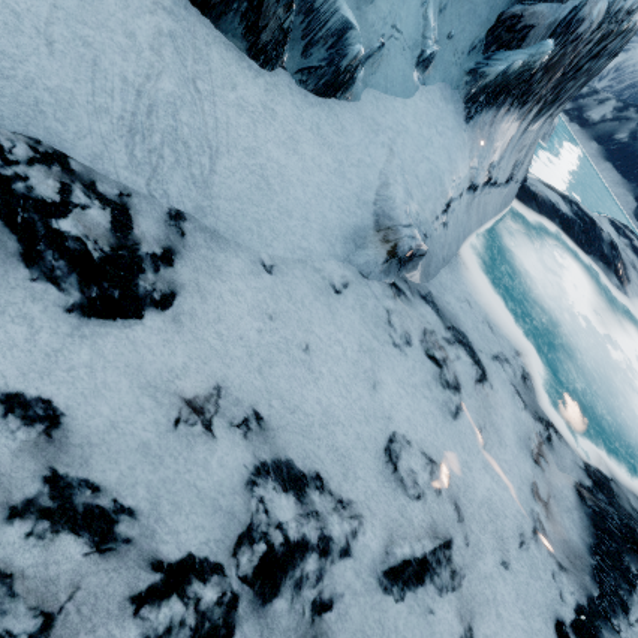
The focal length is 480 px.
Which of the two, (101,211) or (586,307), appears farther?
(586,307)

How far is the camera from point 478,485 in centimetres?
718

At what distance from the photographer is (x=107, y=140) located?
5.06m

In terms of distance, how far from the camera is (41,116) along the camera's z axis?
4564 millimetres

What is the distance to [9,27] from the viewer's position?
4.47 metres

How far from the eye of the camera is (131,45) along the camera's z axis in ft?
17.6

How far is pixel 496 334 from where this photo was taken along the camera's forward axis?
10.7 meters

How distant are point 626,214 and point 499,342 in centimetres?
2744

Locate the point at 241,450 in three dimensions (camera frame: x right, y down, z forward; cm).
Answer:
(-76, 127, 466)

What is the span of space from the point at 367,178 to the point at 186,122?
138 inches

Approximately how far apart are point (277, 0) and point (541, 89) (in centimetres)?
898

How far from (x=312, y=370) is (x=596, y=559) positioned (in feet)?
20.2

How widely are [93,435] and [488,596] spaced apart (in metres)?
5.34

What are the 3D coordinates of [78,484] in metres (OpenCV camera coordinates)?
(-1.79, 1.23, 3.52)

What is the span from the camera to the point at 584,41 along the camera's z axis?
11848 mm

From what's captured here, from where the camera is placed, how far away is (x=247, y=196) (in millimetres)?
6317

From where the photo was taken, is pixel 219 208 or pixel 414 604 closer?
pixel 414 604

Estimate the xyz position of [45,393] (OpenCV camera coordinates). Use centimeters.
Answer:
(-217, 58, 372)

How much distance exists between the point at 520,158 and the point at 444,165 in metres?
5.76

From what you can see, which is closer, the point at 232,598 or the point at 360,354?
the point at 232,598

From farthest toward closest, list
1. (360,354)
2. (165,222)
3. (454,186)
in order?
(454,186) > (360,354) > (165,222)

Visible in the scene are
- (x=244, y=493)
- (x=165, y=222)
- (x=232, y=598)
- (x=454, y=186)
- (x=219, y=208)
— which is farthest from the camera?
(x=454, y=186)

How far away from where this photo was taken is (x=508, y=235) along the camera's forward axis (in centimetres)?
1549
